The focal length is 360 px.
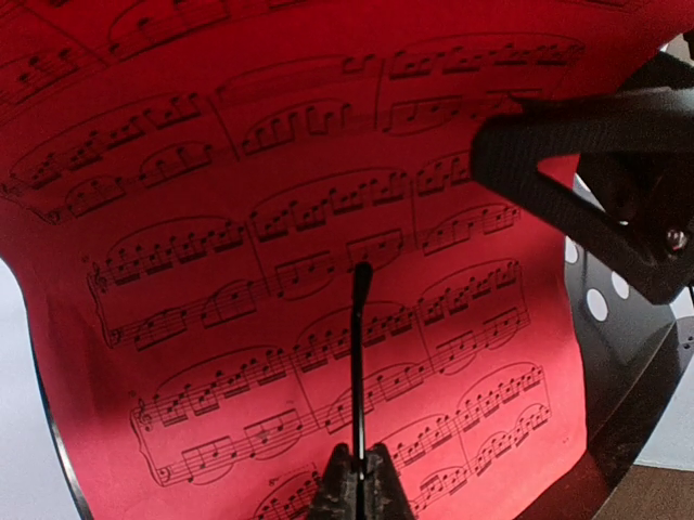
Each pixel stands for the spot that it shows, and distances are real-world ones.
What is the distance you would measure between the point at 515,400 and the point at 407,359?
0.05 m

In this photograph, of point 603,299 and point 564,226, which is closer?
point 564,226

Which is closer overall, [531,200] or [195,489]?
[531,200]

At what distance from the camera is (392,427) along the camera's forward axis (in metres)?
0.12

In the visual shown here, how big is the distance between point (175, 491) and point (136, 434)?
2.3cm

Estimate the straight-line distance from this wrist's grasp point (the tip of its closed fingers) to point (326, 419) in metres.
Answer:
0.03

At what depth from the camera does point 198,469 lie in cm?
10.2

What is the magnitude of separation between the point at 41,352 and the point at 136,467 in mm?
52

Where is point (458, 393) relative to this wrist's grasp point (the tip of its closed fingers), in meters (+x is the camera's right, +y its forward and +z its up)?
(0.037, 0.036, 0.006)

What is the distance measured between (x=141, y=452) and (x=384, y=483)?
0.279ft

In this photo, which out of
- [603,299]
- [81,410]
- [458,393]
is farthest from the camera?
[603,299]

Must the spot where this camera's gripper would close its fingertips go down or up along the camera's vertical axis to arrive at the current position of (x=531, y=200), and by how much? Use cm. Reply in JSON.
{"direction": "up", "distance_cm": 7.0}

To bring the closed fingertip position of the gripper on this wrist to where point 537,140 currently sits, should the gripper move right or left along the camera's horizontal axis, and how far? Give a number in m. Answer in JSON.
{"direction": "right", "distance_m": 0.038}

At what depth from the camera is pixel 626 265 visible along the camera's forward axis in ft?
0.27

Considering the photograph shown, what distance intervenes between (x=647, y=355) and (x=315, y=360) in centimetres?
21.6

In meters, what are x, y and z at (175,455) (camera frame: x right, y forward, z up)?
(-0.061, 0.102, -0.062)

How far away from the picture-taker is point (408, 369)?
0.422ft

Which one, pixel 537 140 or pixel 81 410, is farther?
pixel 81 410

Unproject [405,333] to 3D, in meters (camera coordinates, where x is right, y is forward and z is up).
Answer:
(0.018, 0.129, -0.022)

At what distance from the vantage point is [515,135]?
0.07 metres

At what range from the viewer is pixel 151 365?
10.7 centimetres

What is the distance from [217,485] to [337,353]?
2.48 inches

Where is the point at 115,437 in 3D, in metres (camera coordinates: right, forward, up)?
(-0.082, 0.097, -0.057)

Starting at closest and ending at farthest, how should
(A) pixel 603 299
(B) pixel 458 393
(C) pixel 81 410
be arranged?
(C) pixel 81 410
(B) pixel 458 393
(A) pixel 603 299

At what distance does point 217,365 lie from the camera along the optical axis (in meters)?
0.11

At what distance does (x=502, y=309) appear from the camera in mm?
139

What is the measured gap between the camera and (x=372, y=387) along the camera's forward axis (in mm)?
125
